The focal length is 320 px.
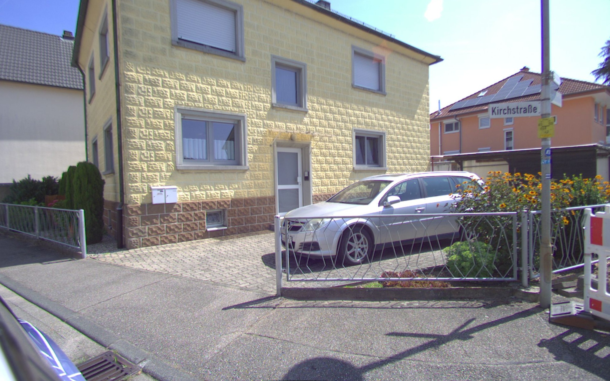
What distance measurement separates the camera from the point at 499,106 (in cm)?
336

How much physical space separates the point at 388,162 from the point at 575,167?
6123mm

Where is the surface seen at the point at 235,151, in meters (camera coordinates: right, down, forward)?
(-1.77, -1.00, 8.69)

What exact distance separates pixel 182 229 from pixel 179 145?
1.92 m

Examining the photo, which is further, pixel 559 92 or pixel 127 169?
pixel 127 169

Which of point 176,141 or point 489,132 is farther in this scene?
point 489,132

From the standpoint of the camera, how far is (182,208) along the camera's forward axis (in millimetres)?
7562

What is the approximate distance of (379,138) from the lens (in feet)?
40.9

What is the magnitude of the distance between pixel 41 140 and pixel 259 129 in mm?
13934

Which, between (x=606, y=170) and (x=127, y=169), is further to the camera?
(x=606, y=170)

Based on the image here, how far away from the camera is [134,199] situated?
6937 mm

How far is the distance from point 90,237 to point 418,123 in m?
12.5

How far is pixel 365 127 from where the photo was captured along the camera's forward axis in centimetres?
1164

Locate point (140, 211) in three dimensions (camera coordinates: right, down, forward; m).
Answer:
(-3.52, 0.48, 7.00)

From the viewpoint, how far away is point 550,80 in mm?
3244

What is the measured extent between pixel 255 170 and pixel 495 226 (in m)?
5.98

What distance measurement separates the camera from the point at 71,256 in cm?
667

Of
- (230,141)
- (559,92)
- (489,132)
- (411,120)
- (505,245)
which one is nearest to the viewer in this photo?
(559,92)

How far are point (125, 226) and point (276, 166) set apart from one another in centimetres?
413

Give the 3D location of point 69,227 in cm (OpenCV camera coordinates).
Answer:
(-629, 100, 864)

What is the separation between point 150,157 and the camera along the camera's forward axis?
716cm

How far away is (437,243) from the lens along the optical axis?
6.54m

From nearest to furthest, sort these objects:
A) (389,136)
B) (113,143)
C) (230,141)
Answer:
1. (113,143)
2. (230,141)
3. (389,136)
